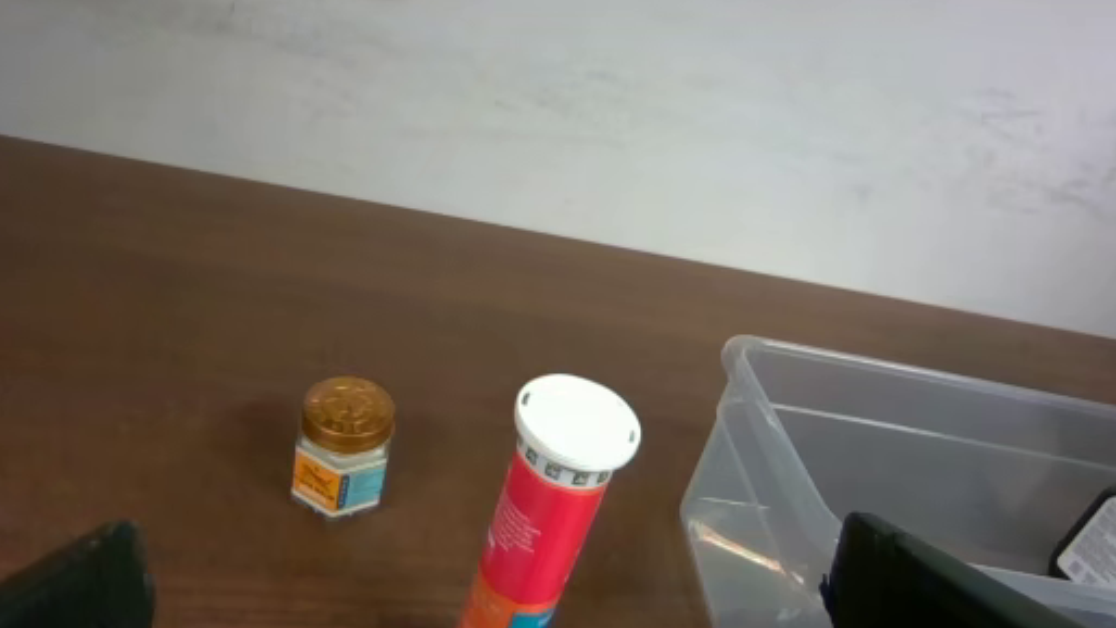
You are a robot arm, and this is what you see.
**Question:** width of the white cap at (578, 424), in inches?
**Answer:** Looks like 1.3 in.

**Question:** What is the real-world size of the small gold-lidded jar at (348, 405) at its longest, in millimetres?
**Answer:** Approximately 61 mm.

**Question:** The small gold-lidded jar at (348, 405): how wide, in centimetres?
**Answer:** It measures about 3.8 cm.

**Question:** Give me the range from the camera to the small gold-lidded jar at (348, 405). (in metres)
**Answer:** It's 0.300 m away.

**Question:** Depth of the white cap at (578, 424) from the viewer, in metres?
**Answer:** It's roughly 0.180 m from the lens.

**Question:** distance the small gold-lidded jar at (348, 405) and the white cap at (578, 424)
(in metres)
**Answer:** They're about 0.147 m apart.

